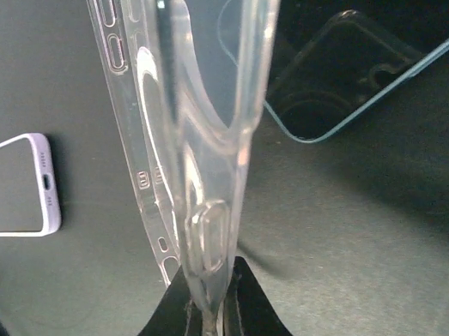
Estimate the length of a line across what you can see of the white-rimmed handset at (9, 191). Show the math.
Physical size ≈ 7.6 cm
Edges: (2, 142), (17, 235)
Apparent size = √((17 − 2)² + (235 − 142)²) = 94 px
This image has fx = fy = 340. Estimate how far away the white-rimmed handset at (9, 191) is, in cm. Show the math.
Depth = focal length × physical size ÷ apparent size = 340 × 7.6 ÷ 94 = 27.5 cm
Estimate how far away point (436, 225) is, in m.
0.11
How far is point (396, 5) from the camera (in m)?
0.11
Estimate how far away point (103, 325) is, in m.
0.22
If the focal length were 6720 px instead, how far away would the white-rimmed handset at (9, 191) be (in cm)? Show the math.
Depth = focal length × physical size ÷ apparent size = 6720 × 7.6 ÷ 94 = 543.3 cm
